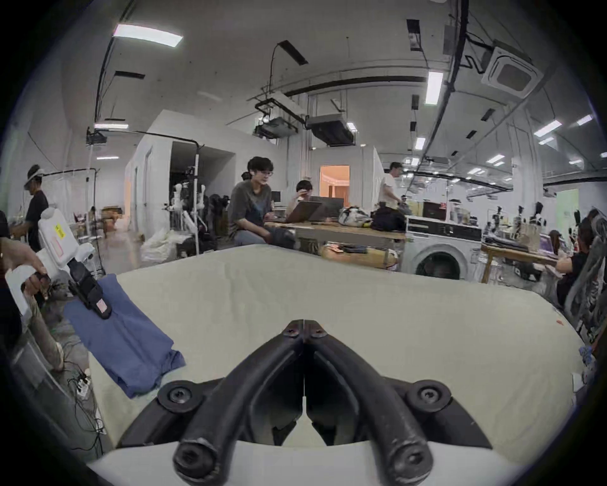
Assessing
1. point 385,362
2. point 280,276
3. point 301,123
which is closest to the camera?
point 385,362

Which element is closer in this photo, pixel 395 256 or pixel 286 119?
pixel 395 256

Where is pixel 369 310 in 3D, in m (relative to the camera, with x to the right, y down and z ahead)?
(0.201, 0.207, 0.503)

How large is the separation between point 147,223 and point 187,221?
1.343 m

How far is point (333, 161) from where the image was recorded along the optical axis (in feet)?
19.270

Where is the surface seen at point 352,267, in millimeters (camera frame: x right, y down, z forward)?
(261, 131, 938)

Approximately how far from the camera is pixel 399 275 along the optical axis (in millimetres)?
830

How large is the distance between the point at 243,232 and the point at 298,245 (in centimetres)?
50.8

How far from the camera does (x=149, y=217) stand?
2739 mm

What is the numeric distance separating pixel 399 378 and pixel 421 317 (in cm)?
26.8

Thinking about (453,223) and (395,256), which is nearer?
(453,223)

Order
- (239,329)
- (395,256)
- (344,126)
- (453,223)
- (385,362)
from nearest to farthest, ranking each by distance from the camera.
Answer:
1. (385,362)
2. (239,329)
3. (453,223)
4. (395,256)
5. (344,126)

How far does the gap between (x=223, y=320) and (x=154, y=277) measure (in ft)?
1.502

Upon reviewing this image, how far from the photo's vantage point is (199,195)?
264.2 cm

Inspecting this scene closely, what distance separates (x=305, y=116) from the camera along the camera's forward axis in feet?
16.275

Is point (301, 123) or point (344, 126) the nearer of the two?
point (344, 126)

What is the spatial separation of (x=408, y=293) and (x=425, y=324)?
0.738 ft

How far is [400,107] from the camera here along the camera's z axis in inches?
194.09

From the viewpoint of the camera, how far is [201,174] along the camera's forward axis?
4.927 m

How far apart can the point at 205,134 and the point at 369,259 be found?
14.925 feet

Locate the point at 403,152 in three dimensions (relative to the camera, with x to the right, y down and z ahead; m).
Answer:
(4.457, -4.037, 6.580)

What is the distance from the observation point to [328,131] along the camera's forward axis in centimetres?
465.8

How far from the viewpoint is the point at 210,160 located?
470.4 cm
